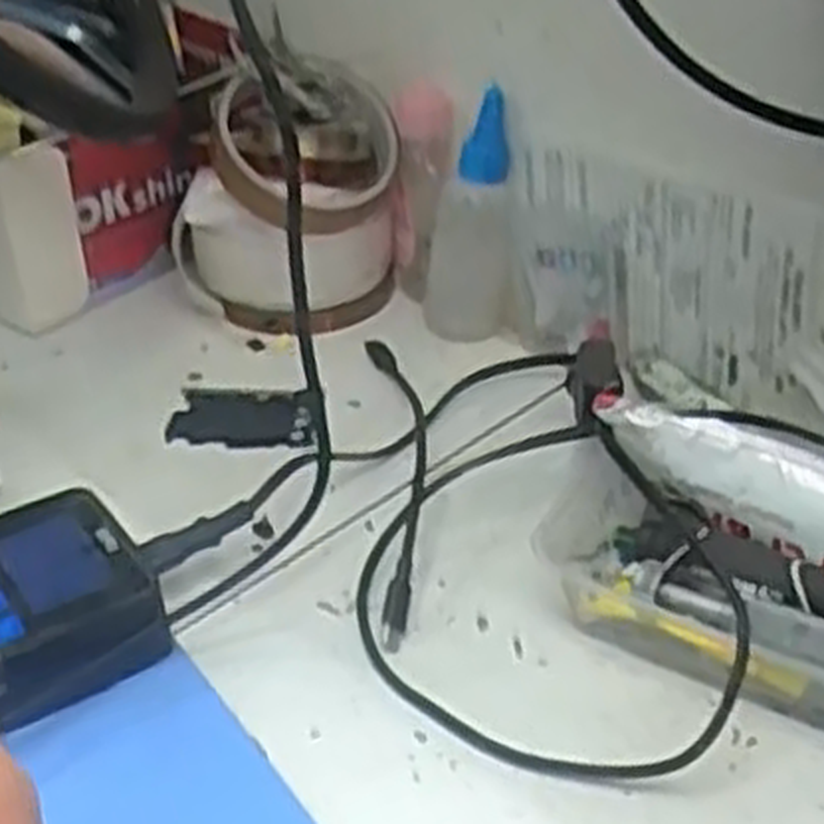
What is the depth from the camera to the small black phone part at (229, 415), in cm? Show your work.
Edges: (169, 419), (312, 422)
True size across the line of sight: about 6.2 cm
Size in the image = sqrt((312 - 169)^2 + (422 - 419)^2) = 143 px
Focal length: about 1340 px
Depth = focal length * true size / size in the image = 1340 * 6.2 / 143 = 58.1 cm
